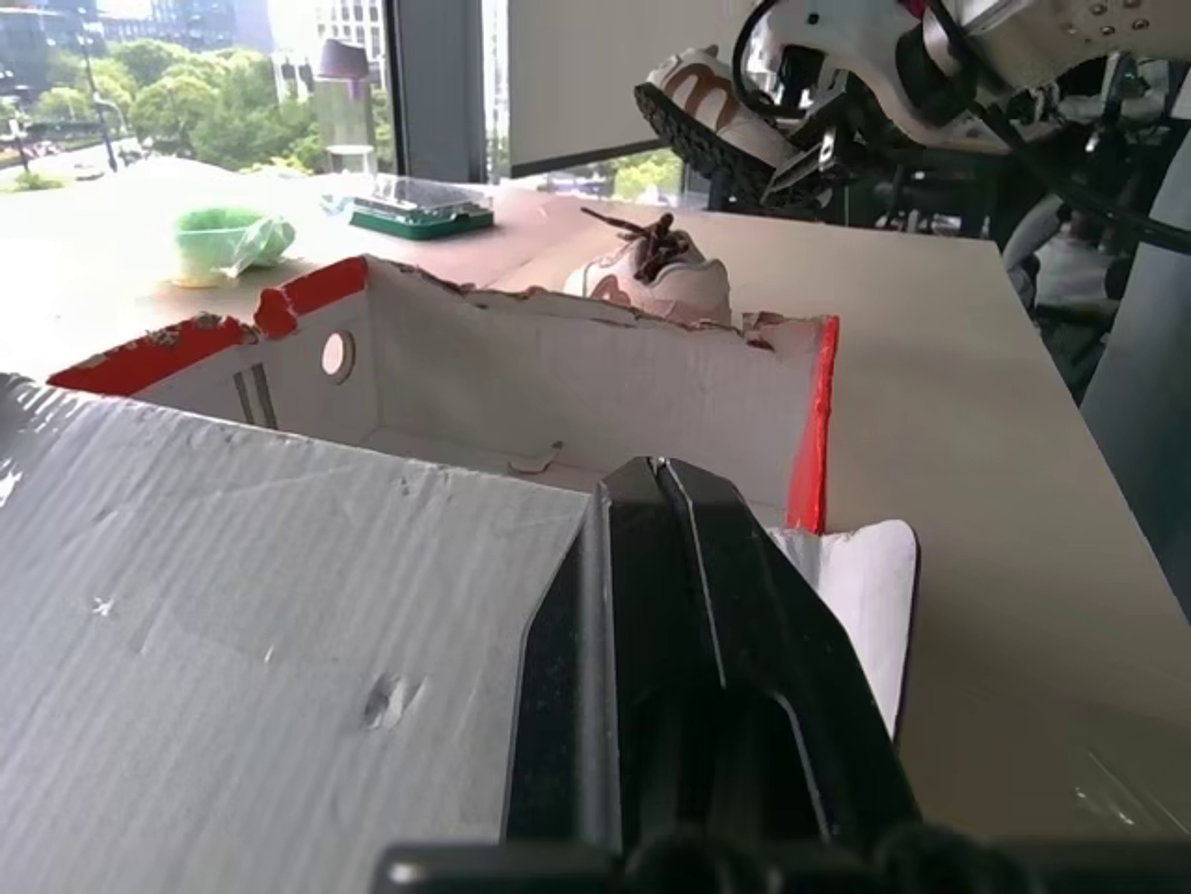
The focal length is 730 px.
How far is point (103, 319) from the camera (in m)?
0.445
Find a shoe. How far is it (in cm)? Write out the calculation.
Position in the image: (689, 103)
Opposite edges: (664, 62), (764, 192)
Span in the image = sqrt((764 - 664)^2 + (192 - 62)^2) = 164 px
Real span ≈ 8.0 cm
Distance from the camera = focal length * real span / span in the image = 730 * 8.0 / 164 = 35.6 cm
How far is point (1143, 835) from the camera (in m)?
0.173
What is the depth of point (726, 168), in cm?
36.4
